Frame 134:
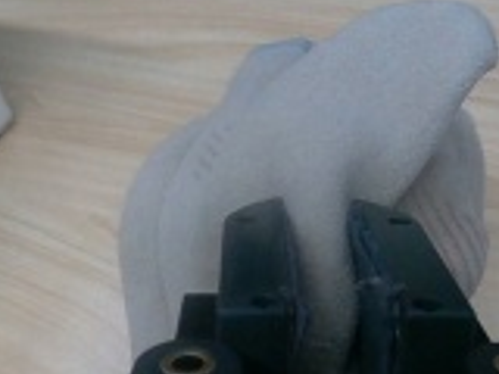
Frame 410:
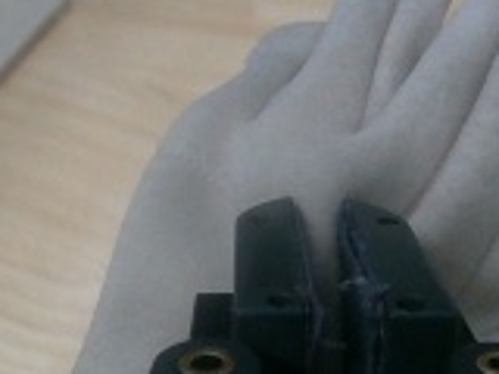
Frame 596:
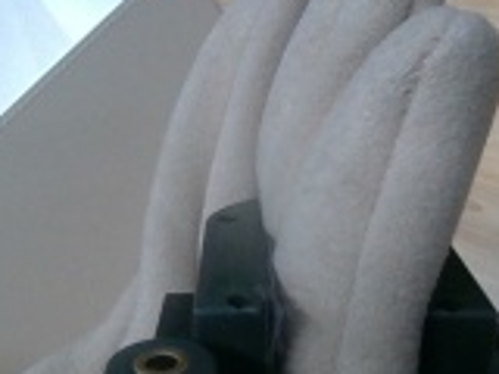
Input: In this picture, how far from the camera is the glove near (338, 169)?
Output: Roughly 3.3 inches.
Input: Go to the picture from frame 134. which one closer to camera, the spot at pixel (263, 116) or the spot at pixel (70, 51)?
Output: The spot at pixel (263, 116).
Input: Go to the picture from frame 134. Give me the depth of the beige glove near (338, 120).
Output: Roughly 5.1 inches.
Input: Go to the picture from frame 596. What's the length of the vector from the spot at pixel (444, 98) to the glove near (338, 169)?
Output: Roughly 0.6 inches.
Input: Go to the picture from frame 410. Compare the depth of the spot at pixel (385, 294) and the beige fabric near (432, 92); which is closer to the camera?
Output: The spot at pixel (385, 294).
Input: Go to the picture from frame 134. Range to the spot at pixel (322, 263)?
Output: Roughly 4.1 inches.
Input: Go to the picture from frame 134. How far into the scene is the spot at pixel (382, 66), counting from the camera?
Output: Roughly 5.3 inches.
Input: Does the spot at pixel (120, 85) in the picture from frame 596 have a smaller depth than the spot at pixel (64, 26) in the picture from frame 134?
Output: Yes.
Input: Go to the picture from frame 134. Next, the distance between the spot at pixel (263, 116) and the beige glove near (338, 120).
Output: Roughly 0.6 inches.
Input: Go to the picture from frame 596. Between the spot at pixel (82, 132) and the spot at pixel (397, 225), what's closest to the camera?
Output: The spot at pixel (397, 225).
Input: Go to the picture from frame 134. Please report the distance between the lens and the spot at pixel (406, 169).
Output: Roughly 5.0 inches.
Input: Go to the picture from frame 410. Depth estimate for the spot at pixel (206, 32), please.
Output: Roughly 12.3 inches.
